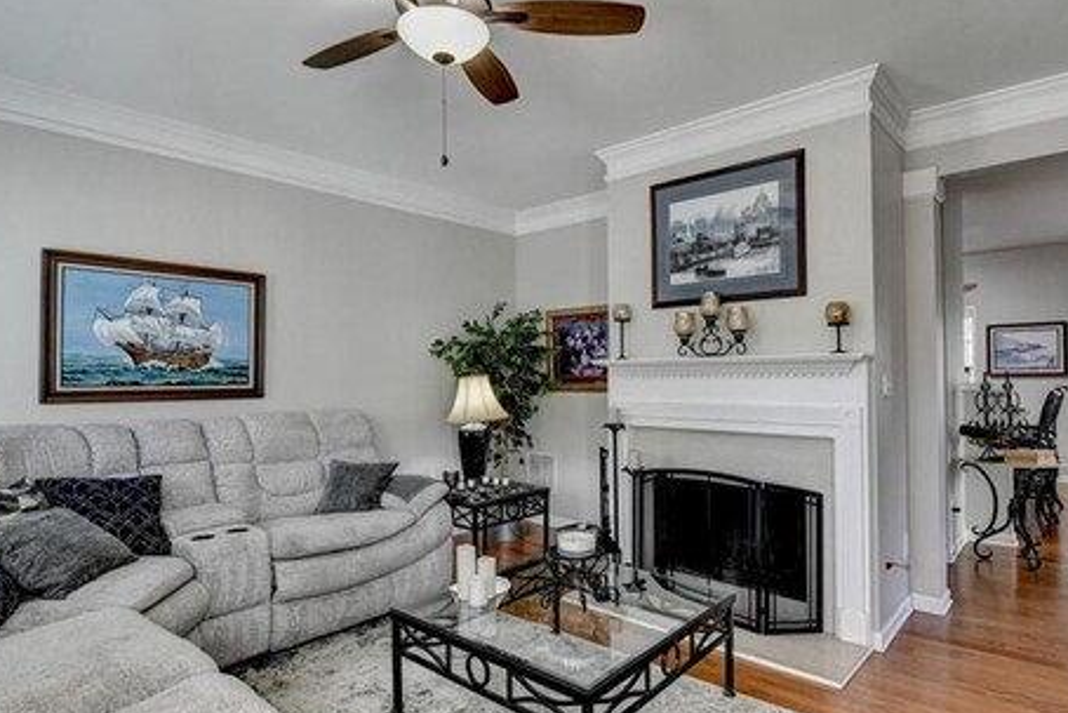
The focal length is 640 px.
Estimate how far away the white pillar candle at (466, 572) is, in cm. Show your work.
Edge pixels: (466, 543), (465, 600)
Physical size ~ 22.3 cm
Apparent size = sqrt((466 - 465)**2 + (600 - 543)**2) = 57 px
Depth = focal length * physical size / apparent size = 640 * 22.3 / 57 = 250.4 cm
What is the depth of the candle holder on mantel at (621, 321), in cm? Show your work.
Edge pixels: (621, 302), (621, 359)
Physical size ~ 33.6 cm
Apparent size = 359 - 302 = 57 px
Depth = focal length * physical size / apparent size = 640 * 33.6 / 57 = 377.3 cm
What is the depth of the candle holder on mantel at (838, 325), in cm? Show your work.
Edge pixels: (837, 300), (837, 353)
Physical size ~ 24.3 cm
Apparent size = 353 - 300 = 53 px
Depth = focal length * physical size / apparent size = 640 * 24.3 / 53 = 293.4 cm
